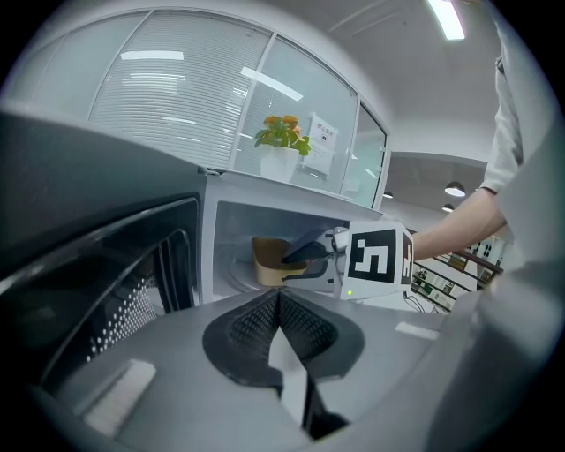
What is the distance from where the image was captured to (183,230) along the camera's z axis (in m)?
0.08

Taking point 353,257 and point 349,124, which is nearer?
point 353,257

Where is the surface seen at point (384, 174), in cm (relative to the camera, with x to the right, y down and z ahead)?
(160.4, -76.0, 168.4)

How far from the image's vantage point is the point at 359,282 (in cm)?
12.1

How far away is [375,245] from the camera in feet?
0.39

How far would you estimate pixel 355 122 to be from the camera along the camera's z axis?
3.782 feet

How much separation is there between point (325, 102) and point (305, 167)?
68.8cm

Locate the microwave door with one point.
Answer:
[106, 282]

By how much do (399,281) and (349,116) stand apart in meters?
1.70

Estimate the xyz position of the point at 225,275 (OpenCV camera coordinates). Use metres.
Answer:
(-0.119, 0.114, 0.265)

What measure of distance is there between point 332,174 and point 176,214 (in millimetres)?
1378

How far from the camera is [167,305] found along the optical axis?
72 millimetres

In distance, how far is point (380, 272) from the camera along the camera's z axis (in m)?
0.11

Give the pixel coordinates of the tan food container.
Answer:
[267, 261]

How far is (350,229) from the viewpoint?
0.15 meters

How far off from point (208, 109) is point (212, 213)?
920mm

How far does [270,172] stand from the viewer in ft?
0.77

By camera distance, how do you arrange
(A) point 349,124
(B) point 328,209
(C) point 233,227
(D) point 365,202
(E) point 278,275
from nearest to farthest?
(B) point 328,209 → (E) point 278,275 → (C) point 233,227 → (A) point 349,124 → (D) point 365,202

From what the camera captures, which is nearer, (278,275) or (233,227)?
(278,275)
